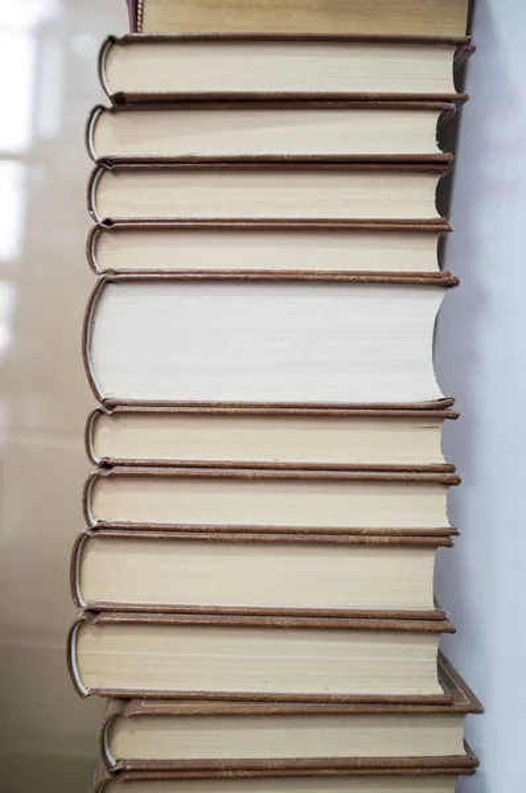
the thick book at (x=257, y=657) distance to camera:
458 millimeters
